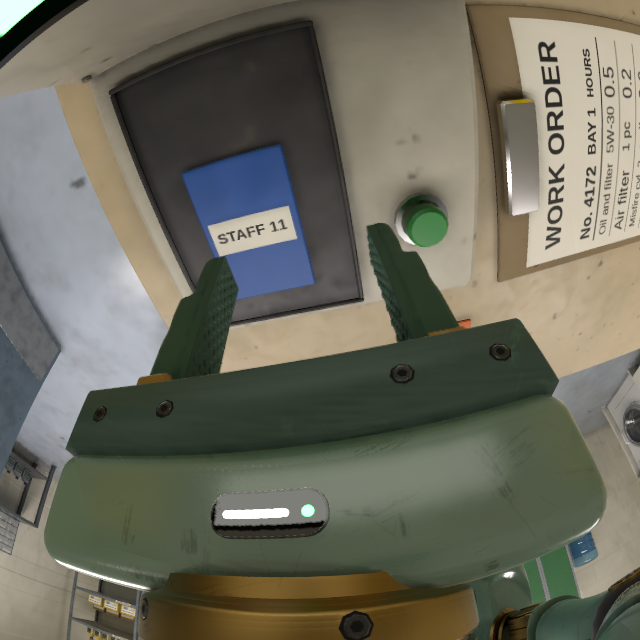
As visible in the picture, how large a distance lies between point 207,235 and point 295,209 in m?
0.051

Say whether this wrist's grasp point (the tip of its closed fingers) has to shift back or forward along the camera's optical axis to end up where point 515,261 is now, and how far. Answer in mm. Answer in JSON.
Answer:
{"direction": "forward", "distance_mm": 103}

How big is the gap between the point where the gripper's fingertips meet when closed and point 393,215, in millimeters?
65

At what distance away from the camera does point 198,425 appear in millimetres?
60

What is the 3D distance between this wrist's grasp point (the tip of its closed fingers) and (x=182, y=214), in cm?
7.5

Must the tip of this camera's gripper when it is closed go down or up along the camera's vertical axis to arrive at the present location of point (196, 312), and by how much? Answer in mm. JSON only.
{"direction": "down", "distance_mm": 26}

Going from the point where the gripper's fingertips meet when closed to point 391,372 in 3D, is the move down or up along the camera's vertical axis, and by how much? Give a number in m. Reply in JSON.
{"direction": "down", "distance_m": 0.039}

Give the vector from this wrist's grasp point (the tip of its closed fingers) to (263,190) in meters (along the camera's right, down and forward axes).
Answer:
(-0.019, -0.038, 0.009)

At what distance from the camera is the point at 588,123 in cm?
16.6

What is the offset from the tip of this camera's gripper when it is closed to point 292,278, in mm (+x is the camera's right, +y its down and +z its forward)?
(-7, 4, 45)

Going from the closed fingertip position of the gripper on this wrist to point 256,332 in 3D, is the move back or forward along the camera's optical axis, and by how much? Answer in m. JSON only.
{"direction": "forward", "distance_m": 0.146}

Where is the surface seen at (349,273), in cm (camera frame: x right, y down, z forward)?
(1.8, -2.8, 19.9)

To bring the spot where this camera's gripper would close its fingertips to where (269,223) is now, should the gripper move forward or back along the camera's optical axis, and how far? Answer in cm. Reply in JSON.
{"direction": "forward", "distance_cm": 2.1}

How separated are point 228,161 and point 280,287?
8.2 centimetres

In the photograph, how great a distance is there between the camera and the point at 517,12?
0.396ft

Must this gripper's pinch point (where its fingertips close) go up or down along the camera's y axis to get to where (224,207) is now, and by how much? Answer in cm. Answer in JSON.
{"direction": "up", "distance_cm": 3.1}

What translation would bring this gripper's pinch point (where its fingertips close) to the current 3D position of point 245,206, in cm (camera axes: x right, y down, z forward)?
(-2.9, -3.1, 1.4)

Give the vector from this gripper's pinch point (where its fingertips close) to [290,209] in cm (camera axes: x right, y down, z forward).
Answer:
(-0.6, -3.0, 1.7)

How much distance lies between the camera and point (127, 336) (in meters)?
1.450

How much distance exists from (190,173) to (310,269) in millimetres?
87
